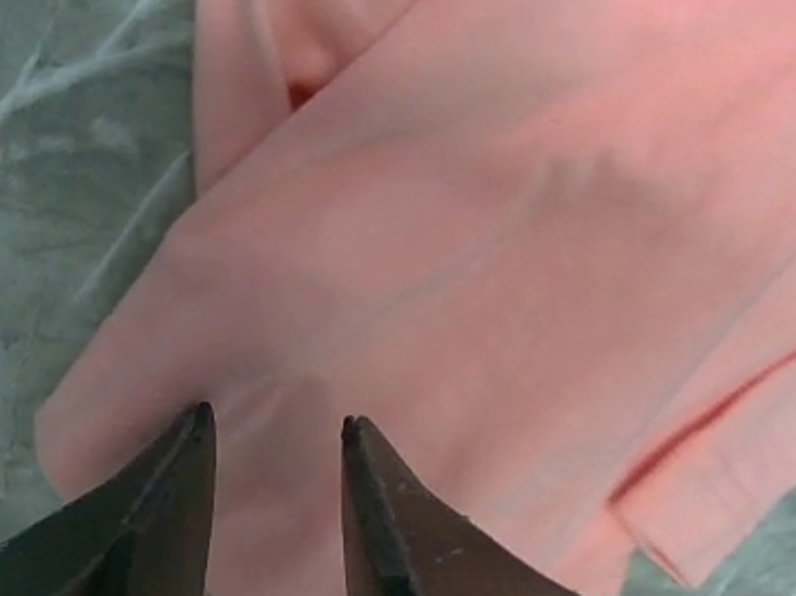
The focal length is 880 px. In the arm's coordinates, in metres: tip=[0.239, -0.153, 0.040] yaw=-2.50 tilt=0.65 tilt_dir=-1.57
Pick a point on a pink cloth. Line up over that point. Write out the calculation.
Pink cloth: at (614, 101)
Spot straight below the gripper: (244, 396)
Gap right in the picture ≈ 0.066 m
Gap up in the picture ≈ 0.053 m
Picture right, in the arm's axes = (cos(yaw), sin(yaw)) = (cos(-2.50), sin(-2.50)) = (-0.801, -0.598)
Picture up, in the arm's axes = (-sin(yaw), cos(yaw)) = (0.598, -0.801)
Move = gap right × picture right + gap up × picture up = 0.066 × (-0.801, -0.598) + 0.053 × (0.598, -0.801) = (-0.021, -0.082) m
Target = tip + move = (0.239, -0.153) + (-0.021, -0.082) = (0.218, -0.235) m
Distance to move = √((-0.021)² + (-0.082)²) = 0.085 m
Lined up before the move (within 0.02 m)? 0.085 ≥ 0.02, so no
